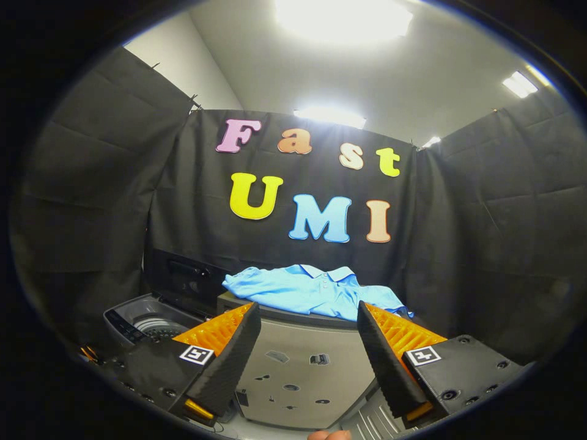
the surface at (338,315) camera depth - 30.8 cm
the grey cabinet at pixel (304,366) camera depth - 29.1 cm
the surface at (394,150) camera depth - 122.3 cm
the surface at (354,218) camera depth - 115.4 cm
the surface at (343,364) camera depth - 28.2 cm
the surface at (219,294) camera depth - 55.5 cm
